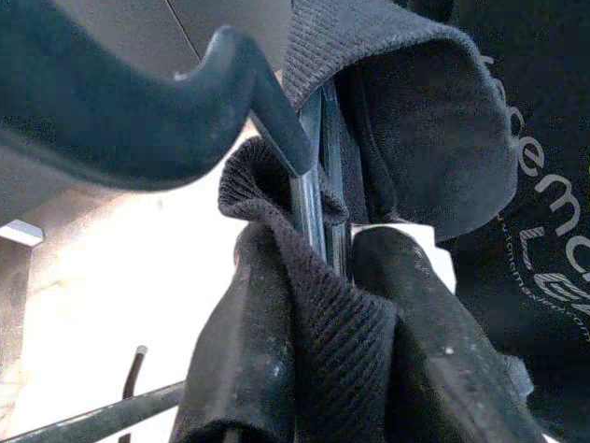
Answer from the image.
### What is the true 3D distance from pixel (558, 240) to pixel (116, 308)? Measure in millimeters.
884 millimeters

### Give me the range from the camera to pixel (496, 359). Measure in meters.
0.055 meters

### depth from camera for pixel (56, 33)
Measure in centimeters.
4.6 centimeters

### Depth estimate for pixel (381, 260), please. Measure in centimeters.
7.6 centimeters

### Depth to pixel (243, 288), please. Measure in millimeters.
62 millimeters

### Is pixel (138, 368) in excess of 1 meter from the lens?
no

